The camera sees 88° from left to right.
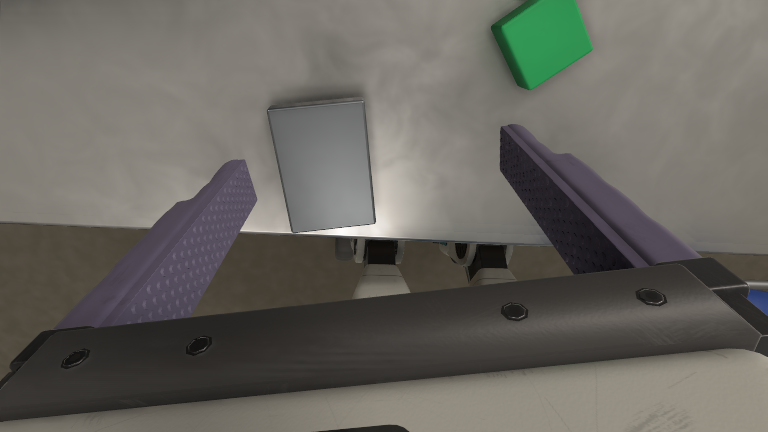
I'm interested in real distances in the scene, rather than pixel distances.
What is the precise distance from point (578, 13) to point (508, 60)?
0.214 ft

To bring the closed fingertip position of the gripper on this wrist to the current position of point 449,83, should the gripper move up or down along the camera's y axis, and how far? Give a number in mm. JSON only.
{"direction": "up", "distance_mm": 101}

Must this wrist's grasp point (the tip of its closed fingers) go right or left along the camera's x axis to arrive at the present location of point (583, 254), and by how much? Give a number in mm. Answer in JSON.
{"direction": "right", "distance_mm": 66}

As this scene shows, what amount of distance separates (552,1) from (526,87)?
2.78 inches

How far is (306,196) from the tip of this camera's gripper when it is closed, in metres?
0.208

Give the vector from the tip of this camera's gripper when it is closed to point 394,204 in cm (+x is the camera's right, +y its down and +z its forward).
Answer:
(1.7, 1.4, 23.1)

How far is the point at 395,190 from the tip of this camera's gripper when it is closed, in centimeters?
22.4

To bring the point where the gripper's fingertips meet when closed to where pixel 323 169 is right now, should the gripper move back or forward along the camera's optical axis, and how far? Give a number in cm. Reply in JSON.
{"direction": "forward", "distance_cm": 18.5}

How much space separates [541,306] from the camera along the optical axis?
0.072 metres

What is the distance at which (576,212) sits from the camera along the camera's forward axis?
0.399 ft

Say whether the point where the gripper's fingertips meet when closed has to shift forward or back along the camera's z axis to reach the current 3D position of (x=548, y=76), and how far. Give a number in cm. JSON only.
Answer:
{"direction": "forward", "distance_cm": 15.6}

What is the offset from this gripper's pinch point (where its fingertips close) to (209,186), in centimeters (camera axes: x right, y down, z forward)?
(-7.1, 1.4, -3.3)

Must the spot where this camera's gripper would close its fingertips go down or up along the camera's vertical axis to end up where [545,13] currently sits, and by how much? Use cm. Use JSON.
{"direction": "up", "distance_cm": 14.5}

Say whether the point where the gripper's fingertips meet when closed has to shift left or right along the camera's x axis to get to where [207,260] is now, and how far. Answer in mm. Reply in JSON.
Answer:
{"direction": "left", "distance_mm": 62}

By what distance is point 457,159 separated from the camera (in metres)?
0.421

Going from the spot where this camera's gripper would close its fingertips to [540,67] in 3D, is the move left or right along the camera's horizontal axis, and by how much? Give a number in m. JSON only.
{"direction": "right", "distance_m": 0.146}

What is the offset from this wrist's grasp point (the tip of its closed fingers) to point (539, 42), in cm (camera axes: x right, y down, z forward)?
(14.1, -12.5, 14.2)

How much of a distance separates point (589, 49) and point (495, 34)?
8.4cm

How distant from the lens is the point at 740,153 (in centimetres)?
45.1

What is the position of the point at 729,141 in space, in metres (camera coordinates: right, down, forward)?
(0.383, -0.083, 0.443)
